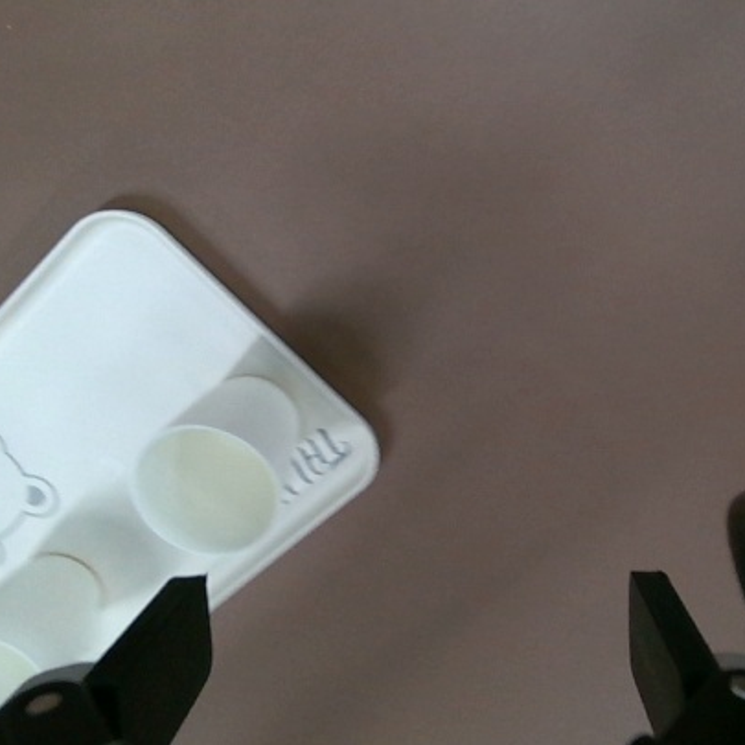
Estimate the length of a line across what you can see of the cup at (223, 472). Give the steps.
Actual span ≈ 10.0 cm
Edges: (160, 535), (292, 404)
Span in pixels = sqrt((292 - 160)^2 + (535 - 404)^2) = 186 px
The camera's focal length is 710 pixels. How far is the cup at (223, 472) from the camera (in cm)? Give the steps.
Distance from the camera = focal length * actual span / span in pixels = 710 * 10.0 / 186 = 38.2 cm
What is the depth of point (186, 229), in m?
0.395
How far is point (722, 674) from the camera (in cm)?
10.8
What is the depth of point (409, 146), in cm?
37.6
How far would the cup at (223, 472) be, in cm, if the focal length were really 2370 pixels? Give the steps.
Distance from the camera = focal length * actual span / span in pixels = 2370 * 10.0 / 186 = 127.4 cm
